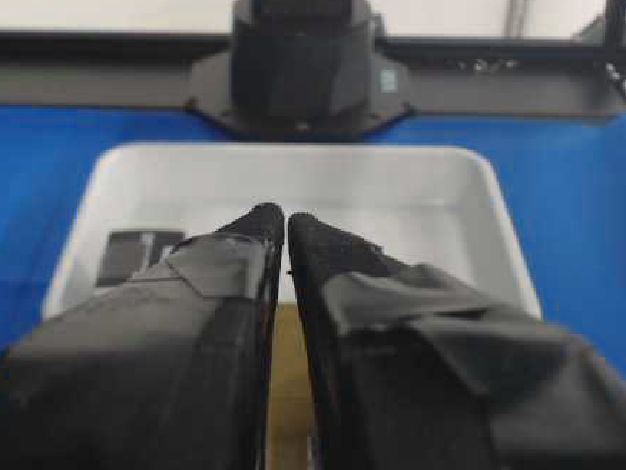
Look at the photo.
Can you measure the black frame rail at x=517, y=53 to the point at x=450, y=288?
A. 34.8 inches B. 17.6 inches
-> A
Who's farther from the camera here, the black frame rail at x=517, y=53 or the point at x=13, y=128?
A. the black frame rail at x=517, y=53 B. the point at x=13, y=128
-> A
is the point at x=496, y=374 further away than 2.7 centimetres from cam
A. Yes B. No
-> A
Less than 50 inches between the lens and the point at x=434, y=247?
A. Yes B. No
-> A
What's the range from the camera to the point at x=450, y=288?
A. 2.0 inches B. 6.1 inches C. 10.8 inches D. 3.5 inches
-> D
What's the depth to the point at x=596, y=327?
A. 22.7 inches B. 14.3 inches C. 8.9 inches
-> A
